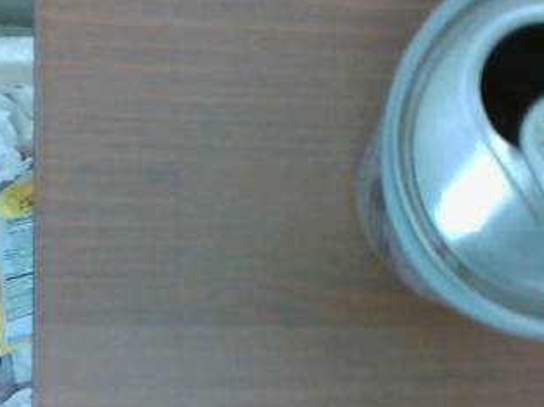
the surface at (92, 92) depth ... 325 millimeters
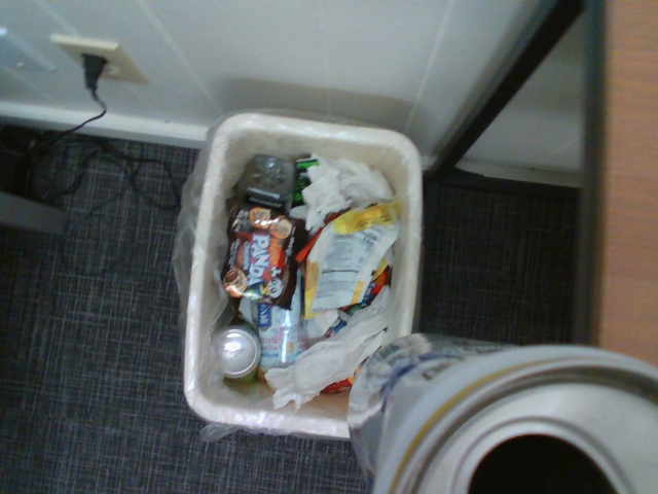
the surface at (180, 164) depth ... 1003 millimeters
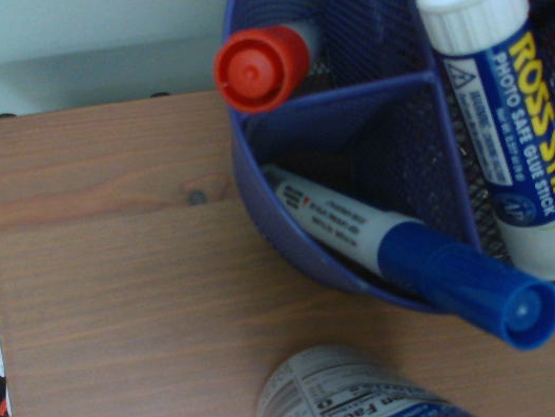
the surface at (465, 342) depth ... 244 millimeters
